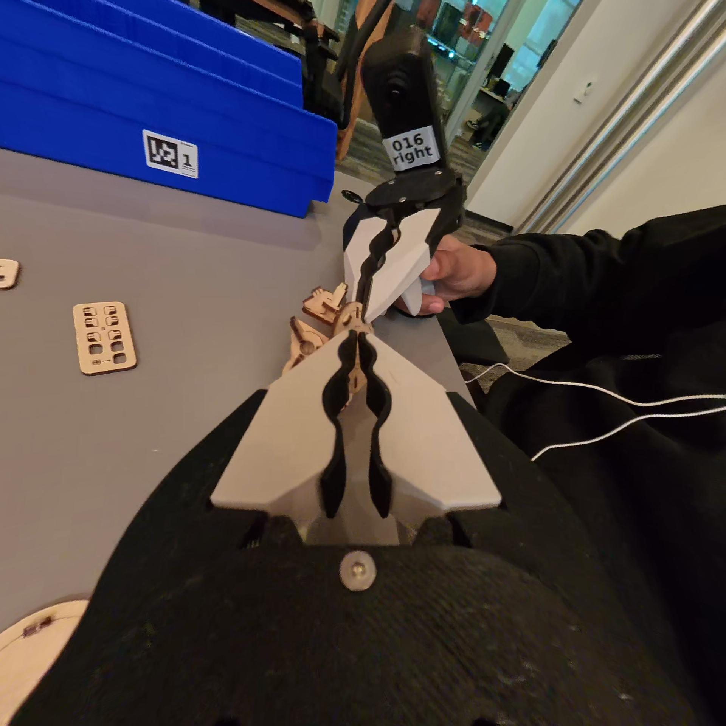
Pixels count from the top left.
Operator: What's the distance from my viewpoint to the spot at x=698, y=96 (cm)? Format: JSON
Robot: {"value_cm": 189}
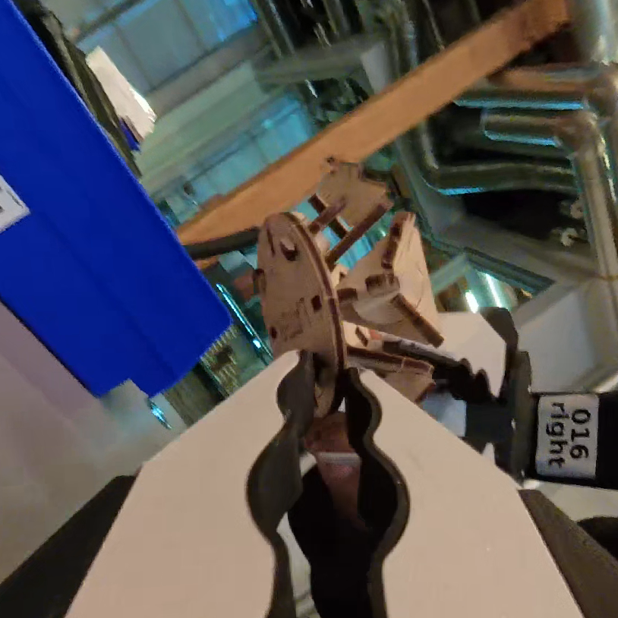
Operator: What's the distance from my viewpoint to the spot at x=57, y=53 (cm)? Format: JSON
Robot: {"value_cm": 145}
